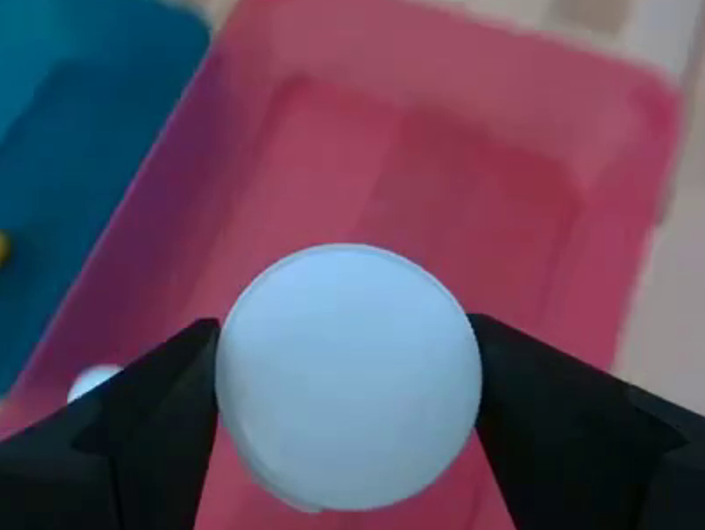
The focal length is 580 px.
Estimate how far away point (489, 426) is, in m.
0.093
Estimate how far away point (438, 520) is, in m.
0.241
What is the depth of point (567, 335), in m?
0.239
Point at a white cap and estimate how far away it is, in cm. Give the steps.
Pixel: (348, 357)
Edges: (348, 245), (348, 509)
Apparent span = 509 - 245 = 264 px
Physical span ~ 4.3 cm
Depth = focal length * physical span / apparent span = 580 * 4.3 / 264 = 9.4 cm
